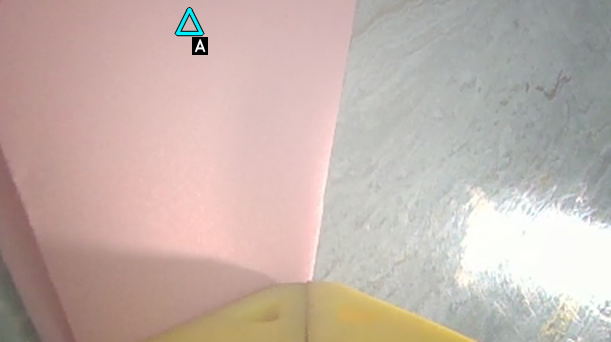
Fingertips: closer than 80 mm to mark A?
yep
